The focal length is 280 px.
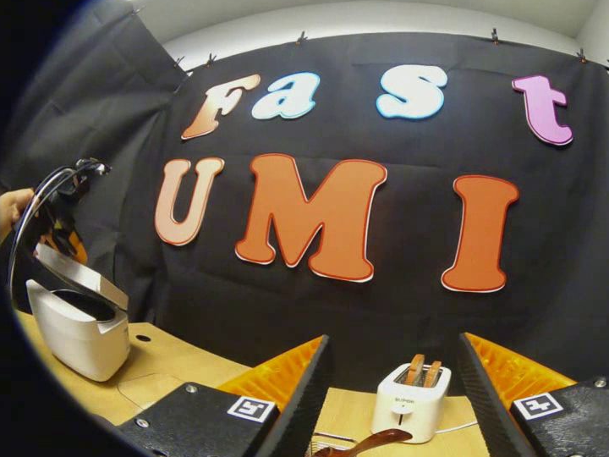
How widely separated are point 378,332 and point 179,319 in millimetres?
608

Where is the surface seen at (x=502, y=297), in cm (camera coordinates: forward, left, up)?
(45.4, -41.7, -18.3)

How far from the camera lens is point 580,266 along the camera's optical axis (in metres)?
0.358

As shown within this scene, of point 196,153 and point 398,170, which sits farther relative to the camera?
point 196,153

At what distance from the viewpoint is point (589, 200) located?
14.61 inches

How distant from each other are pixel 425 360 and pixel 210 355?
0.612 m

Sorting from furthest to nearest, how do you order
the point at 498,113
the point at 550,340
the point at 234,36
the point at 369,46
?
the point at 234,36 > the point at 369,46 > the point at 498,113 > the point at 550,340

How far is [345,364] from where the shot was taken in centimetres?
58.0

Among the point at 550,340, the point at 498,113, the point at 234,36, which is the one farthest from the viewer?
the point at 234,36

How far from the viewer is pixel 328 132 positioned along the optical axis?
65.1cm

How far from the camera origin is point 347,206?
1.907 ft

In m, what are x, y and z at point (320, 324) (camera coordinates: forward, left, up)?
(0.596, -0.024, -0.251)

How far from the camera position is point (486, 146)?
503 millimetres

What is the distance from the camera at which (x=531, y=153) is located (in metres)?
0.458

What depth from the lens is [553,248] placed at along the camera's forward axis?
414mm

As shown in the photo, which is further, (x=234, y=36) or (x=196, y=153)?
(x=234, y=36)

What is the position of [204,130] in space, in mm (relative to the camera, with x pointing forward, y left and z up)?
(833, 369, 359)

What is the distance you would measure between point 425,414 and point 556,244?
50.9 centimetres

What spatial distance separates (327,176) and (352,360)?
0.495 meters

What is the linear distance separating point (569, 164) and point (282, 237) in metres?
0.759

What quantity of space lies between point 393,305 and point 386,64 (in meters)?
0.784

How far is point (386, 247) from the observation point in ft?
1.799
